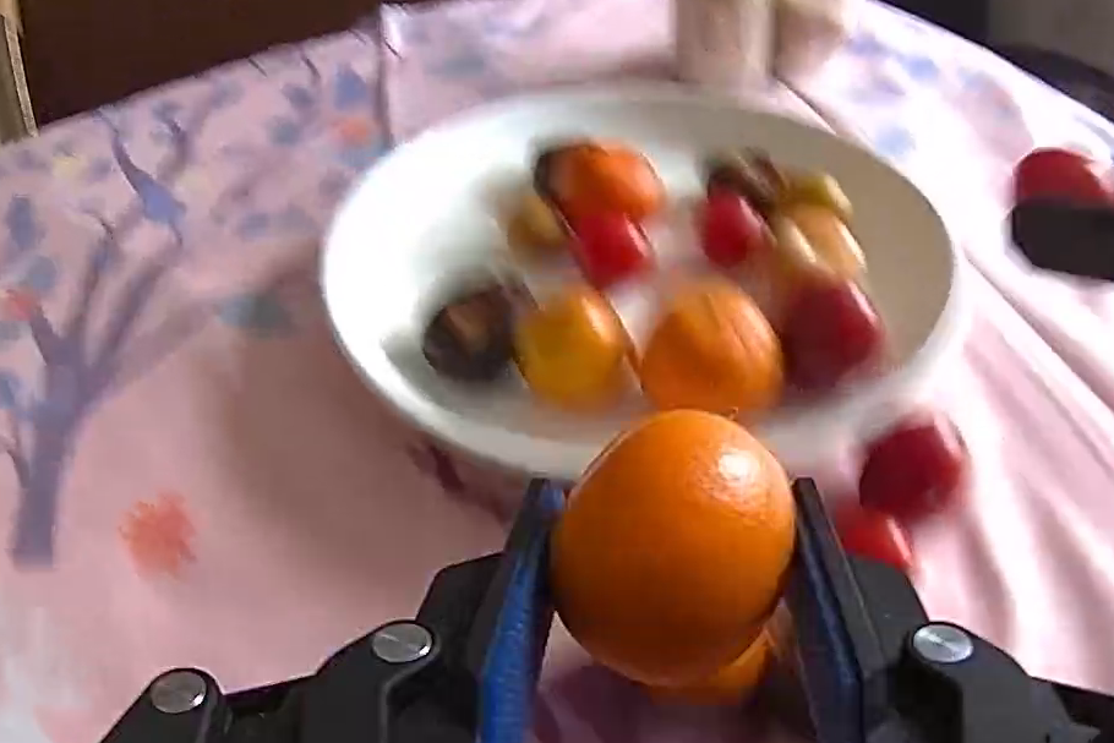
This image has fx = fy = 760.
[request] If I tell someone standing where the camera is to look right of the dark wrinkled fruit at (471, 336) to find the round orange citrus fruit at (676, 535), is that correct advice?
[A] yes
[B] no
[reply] A
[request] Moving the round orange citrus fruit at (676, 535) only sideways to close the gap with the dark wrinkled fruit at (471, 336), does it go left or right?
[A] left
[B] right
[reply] A
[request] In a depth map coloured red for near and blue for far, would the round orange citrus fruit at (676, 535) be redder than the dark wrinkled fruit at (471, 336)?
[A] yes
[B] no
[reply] A
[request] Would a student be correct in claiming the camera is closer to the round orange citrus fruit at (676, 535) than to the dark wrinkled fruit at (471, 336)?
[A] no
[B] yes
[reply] B
